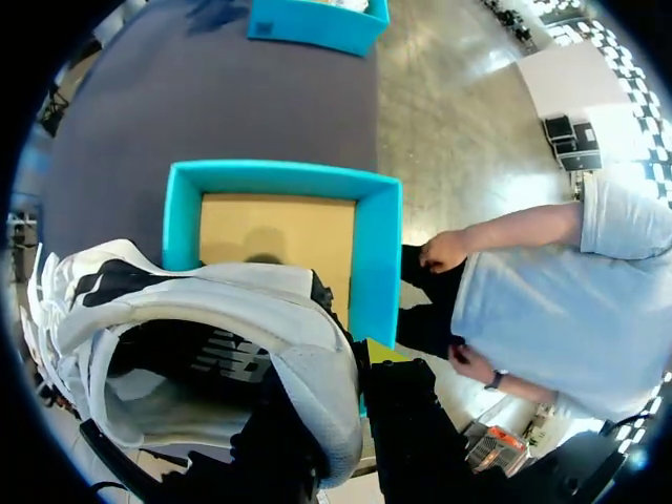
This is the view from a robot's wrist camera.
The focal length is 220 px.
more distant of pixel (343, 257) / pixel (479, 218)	pixel (479, 218)
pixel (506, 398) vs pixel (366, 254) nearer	pixel (366, 254)
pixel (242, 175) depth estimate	24.0 cm
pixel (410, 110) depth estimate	138.7 cm
